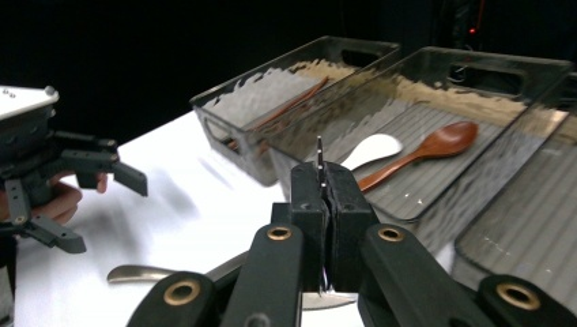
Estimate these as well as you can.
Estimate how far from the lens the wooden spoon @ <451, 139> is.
The wooden spoon @ <451, 139> appears at a camera distance of 0.309 m.

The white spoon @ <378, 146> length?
The physical length of the white spoon @ <378, 146> comes to roughly 0.062 m.

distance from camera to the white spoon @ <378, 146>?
In this image, the depth of the white spoon @ <378, 146> is roughly 0.333 m.

